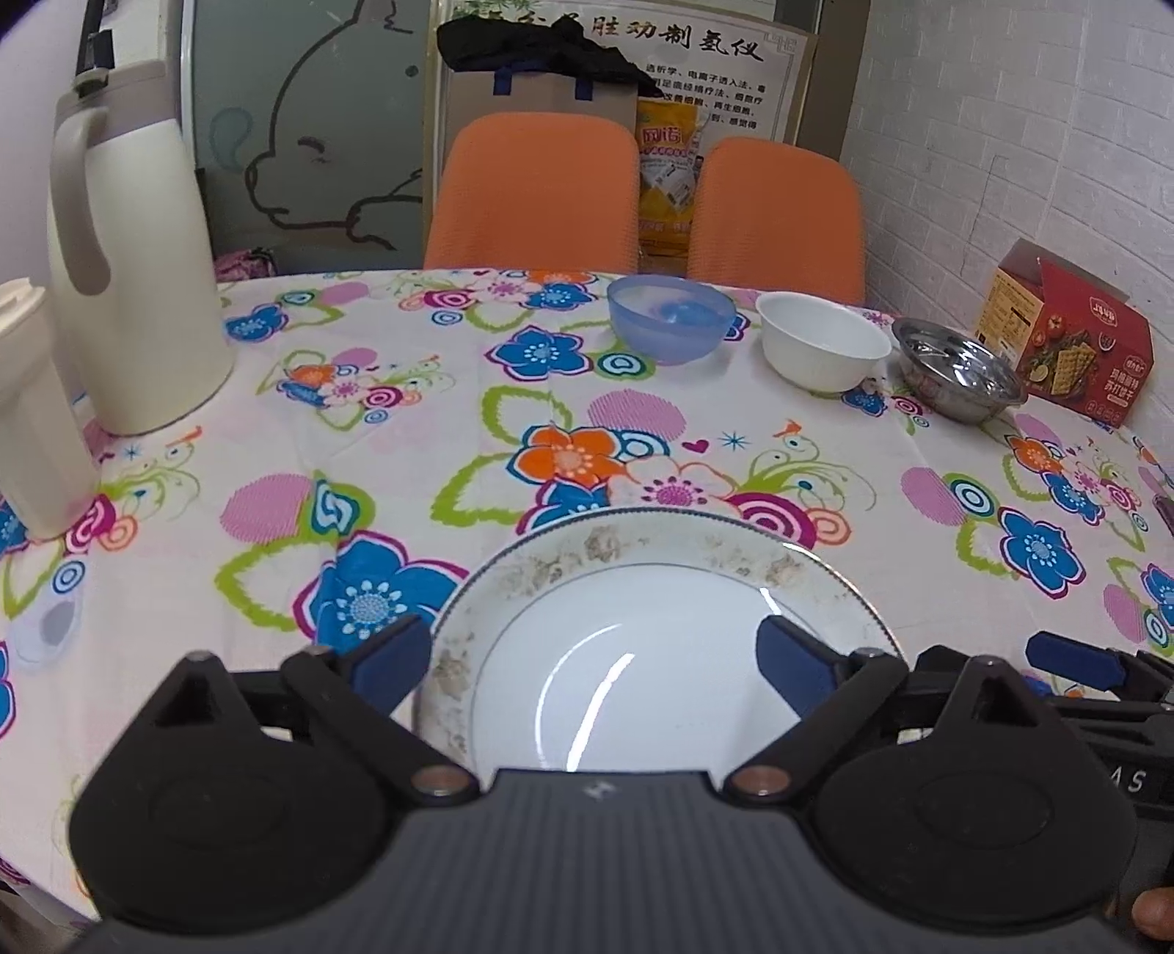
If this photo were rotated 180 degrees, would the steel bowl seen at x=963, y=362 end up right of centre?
no
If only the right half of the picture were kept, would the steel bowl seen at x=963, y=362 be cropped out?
no
